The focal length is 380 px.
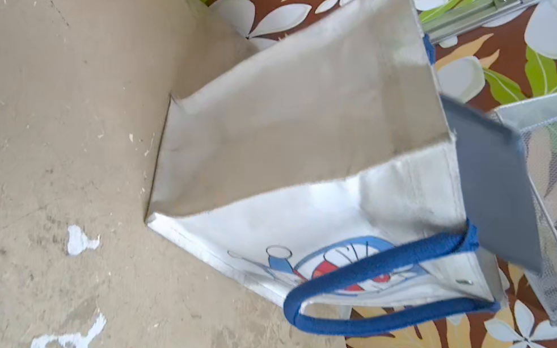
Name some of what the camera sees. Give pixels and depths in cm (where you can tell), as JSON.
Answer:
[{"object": "white canvas bag", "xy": [294, 131], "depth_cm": 31.9}, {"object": "grey-blue pencil pouch", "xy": [489, 184]}]

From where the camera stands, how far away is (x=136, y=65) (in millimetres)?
366

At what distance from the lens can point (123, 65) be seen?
34.8 cm

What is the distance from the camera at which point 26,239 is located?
220mm

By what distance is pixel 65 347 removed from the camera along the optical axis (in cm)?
23.0

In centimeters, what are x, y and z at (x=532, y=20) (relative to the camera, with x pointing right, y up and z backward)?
(39.5, 23.4, -73.5)

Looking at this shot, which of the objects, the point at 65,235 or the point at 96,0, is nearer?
the point at 65,235

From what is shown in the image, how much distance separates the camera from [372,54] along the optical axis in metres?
0.314

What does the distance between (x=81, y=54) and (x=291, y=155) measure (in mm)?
197

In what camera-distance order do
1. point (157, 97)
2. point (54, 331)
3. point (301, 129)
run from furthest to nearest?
point (157, 97) > point (301, 129) > point (54, 331)

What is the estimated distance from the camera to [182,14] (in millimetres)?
472

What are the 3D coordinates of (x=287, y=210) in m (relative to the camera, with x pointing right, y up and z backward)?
(0.004, -0.027, -0.311)

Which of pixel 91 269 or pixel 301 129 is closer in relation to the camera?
pixel 91 269

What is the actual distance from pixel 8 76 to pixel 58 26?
0.073 meters

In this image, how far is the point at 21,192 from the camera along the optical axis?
224 mm

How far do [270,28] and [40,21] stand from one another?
0.447 meters

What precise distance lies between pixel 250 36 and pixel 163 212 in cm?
43.4

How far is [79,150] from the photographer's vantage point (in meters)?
0.276
